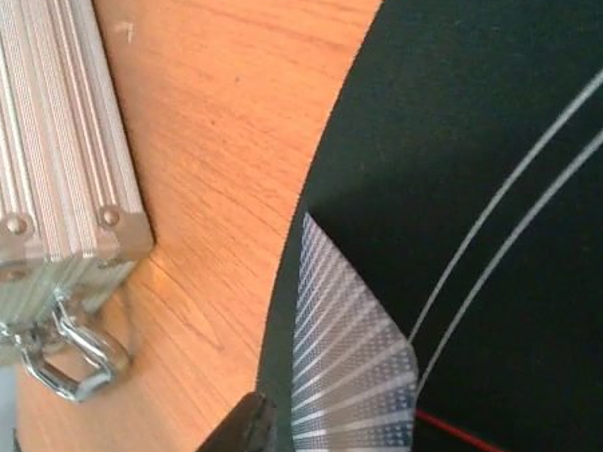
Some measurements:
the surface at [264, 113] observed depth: 14.6 cm
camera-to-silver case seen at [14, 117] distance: 20.3 cm
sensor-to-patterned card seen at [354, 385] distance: 9.8 cm
